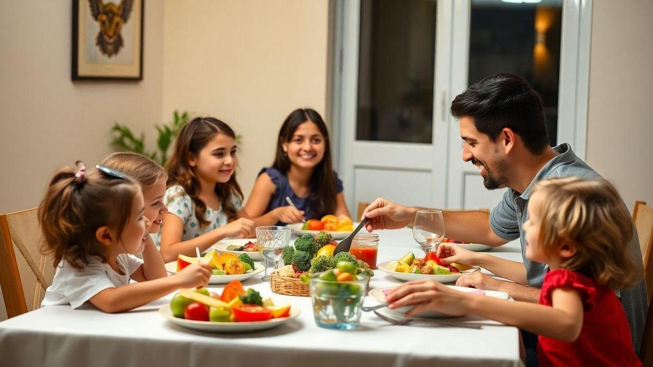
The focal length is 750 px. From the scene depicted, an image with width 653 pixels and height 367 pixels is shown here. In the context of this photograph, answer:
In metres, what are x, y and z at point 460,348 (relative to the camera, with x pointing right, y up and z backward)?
(0.26, -0.32, -1.46)

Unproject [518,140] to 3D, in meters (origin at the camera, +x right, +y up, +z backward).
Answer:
(0.58, 0.13, -2.25)

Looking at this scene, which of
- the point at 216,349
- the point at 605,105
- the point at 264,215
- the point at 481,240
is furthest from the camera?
the point at 605,105

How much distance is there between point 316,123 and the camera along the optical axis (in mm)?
3756

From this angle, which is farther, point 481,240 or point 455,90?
point 455,90

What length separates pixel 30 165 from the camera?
3.68 m

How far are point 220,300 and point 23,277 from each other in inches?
35.4

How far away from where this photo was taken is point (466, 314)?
1.68 meters

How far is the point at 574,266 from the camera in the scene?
1.62 meters

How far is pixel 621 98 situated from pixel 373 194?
1.67m

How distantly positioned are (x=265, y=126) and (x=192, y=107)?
52 centimetres

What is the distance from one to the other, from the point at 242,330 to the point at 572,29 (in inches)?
147

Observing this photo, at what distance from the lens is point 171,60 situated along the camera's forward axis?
199 inches

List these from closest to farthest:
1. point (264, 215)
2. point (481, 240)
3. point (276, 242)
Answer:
point (276, 242) < point (481, 240) < point (264, 215)

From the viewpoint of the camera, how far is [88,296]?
1690 millimetres

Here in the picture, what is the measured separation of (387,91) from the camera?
5.03m

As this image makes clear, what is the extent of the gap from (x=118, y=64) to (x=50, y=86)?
649 mm

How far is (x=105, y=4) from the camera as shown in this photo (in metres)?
4.20

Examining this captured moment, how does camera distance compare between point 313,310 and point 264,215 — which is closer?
point 313,310

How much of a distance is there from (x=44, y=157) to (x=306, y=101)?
173cm

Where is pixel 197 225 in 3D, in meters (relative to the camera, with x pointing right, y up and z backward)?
(-0.52, -0.17, -3.01)

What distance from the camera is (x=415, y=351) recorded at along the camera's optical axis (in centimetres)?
144
